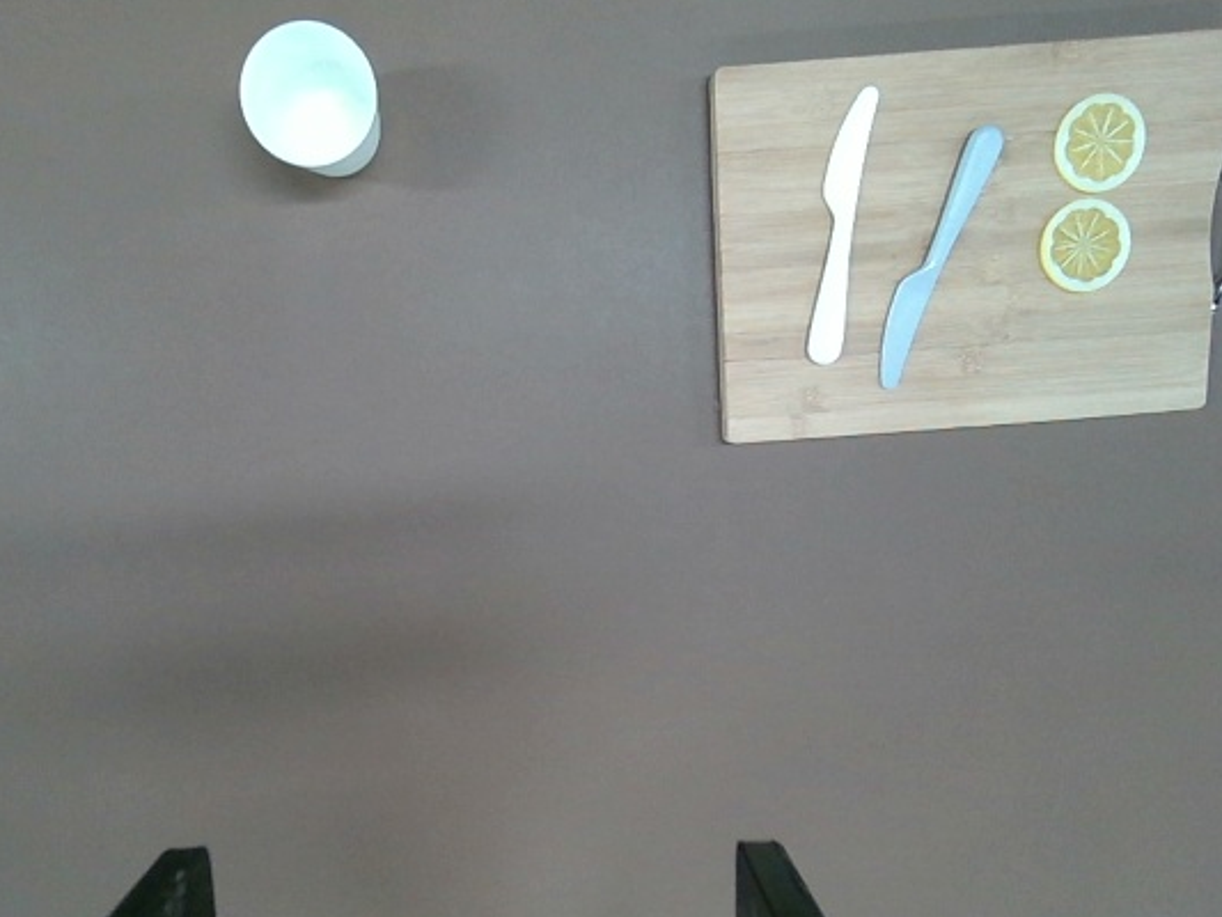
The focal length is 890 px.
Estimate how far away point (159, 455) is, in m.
0.61
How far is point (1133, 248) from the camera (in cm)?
58.3
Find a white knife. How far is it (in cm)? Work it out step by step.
Location: (851, 145)
Edge pixels: (819, 363), (857, 95)
Span in the image = sqrt((857 - 819)**2 + (363 - 95)**2) = 271 px
Real span ~ 16.9 cm
Distance from the camera = focal length * real span / span in the image = 890 * 16.9 / 271 = 55.5 cm
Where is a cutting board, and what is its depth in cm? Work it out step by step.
Location: (1014, 349)
Edge pixels: (717, 256), (1208, 219)
Span in the image = sqrt((1208 - 717)**2 + (256 - 219)**2) = 492 px
Real span ~ 32.7 cm
Distance from the camera = focal length * real span / span in the image = 890 * 32.7 / 492 = 59.2 cm
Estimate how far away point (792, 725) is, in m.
0.65
